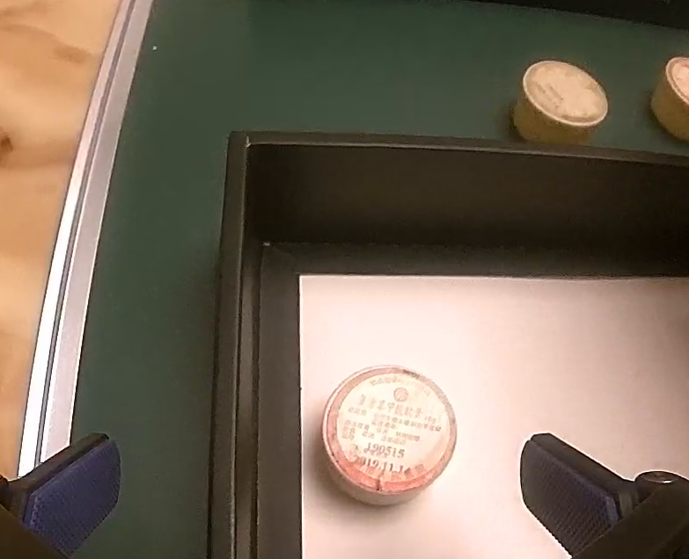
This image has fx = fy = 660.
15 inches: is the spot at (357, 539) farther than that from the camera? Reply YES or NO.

NO

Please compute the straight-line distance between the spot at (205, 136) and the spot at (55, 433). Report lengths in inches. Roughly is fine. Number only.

6

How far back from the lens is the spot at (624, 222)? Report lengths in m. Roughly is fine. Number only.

0.24

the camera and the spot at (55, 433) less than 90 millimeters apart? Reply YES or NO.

NO

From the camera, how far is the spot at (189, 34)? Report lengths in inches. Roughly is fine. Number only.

12

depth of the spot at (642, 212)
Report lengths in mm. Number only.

239

